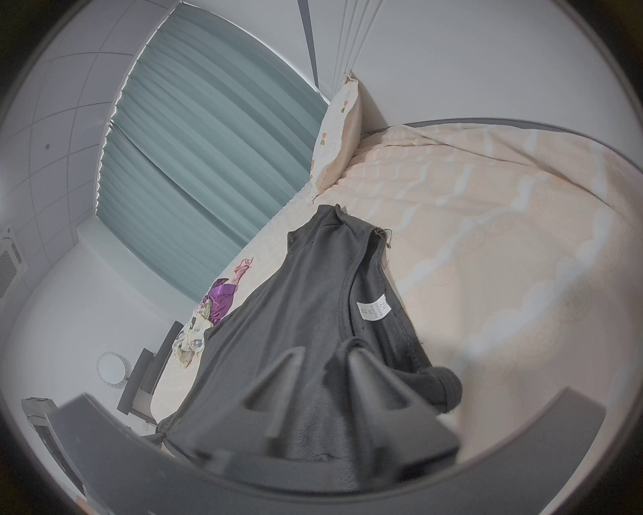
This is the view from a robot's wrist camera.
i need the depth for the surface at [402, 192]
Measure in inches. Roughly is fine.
Approximately 9 inches.
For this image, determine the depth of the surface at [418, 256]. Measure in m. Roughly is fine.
Approximately 0.15 meters.
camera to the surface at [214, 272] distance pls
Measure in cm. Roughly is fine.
Approximately 204 centimeters.
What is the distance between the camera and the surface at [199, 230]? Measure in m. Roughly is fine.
Approximately 1.71 meters.
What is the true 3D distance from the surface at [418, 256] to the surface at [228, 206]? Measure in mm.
Approximately 1856 millimeters.
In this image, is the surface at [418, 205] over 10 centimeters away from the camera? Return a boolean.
True
